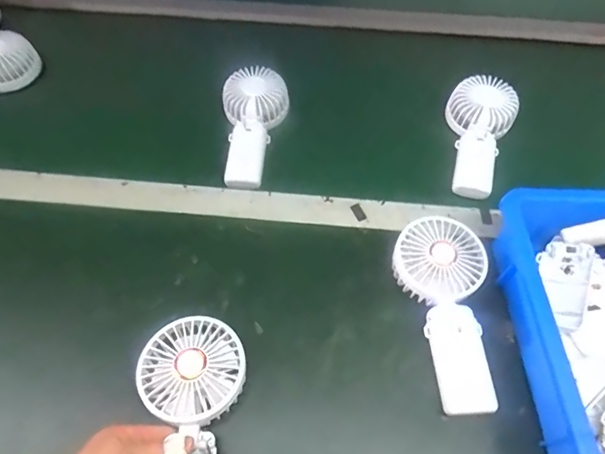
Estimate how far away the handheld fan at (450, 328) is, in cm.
40.9
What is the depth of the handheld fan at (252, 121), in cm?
55.8
